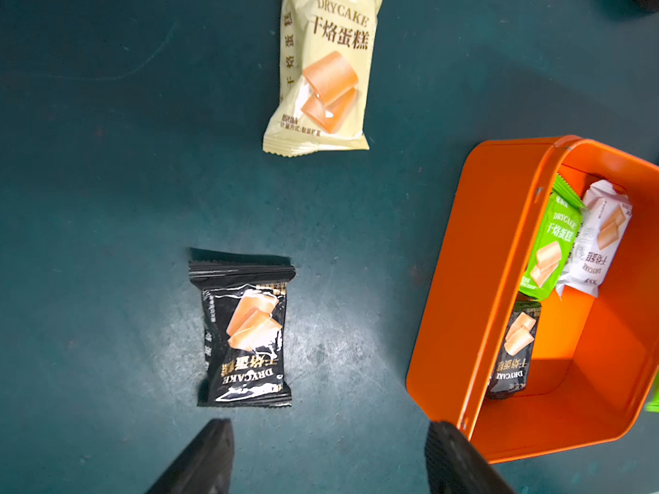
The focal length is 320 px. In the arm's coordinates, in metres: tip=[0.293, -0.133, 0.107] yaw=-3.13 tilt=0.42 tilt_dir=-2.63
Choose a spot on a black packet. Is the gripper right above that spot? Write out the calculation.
Black packet: at (245, 329)
Spot straight below the gripper: (276, 322)
Offset right in the image: about -0.016 m
Offset up in the image: about -0.001 m
Image right, in the arm's axes = (cos(yaw), sin(yaw)) = (cos(-3.13), sin(-3.13)) = (-1.000, -0.012)
Image up, in the arm's axes = (-sin(yaw), cos(yaw)) = (0.012, -1.000)
Move = offset right * image right + offset up * image up = -0.016 * (-1.000, -0.012) + (-0.001) * (0.012, -1.000) = (0.016, 0.001) m
Goal = tip + move = (0.293, -0.133) + (0.016, 0.001) = (0.309, -0.132) m
Distance to move = sqrt(0.016^2 + 0.001^2) = 0.016 m
Lined up (within 0.02 m)? 0.016 < 0.02, so yes
